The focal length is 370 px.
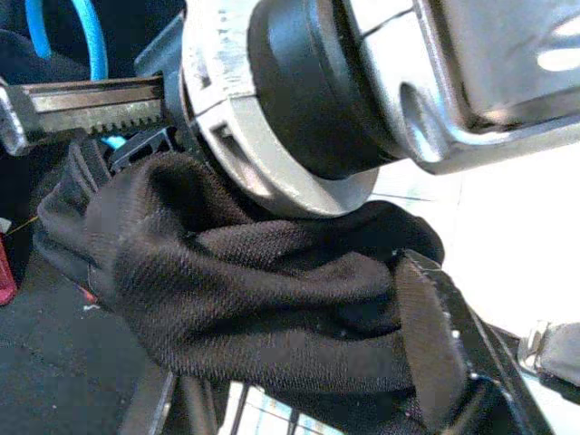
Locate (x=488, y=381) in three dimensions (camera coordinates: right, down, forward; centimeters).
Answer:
(3.5, 2.9, 6.5)

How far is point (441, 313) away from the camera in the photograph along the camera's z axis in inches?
3.06

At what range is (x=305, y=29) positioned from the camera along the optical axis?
7.7cm

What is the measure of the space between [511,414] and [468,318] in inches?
0.74

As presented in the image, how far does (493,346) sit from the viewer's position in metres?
0.072

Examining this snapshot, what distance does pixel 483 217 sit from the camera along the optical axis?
2.983 ft

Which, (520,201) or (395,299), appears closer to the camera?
(395,299)

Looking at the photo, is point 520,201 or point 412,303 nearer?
point 412,303

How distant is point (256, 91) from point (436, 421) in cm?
8.0

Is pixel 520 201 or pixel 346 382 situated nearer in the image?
pixel 346 382

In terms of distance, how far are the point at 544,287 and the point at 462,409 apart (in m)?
0.913

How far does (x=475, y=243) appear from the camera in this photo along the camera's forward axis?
89.3cm

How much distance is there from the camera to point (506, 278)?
83.9 cm

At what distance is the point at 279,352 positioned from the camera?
3.28 inches

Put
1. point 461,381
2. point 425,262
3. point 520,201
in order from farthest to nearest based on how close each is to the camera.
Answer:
point 520,201
point 425,262
point 461,381

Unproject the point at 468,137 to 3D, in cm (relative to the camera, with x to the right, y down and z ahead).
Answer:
(3.2, -1.4, 6.6)

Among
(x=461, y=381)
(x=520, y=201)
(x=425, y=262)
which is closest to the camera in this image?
(x=461, y=381)

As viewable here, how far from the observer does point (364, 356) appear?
0.096m

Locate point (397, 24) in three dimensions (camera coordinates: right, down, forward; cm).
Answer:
(2.0, -3.7, 6.9)

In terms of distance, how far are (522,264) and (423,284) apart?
2.992 ft

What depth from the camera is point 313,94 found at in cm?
8.0
